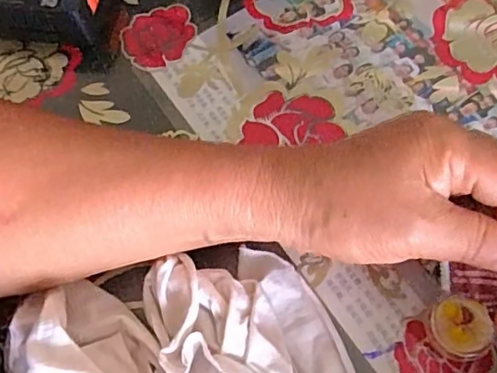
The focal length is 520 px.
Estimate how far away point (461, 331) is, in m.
0.24
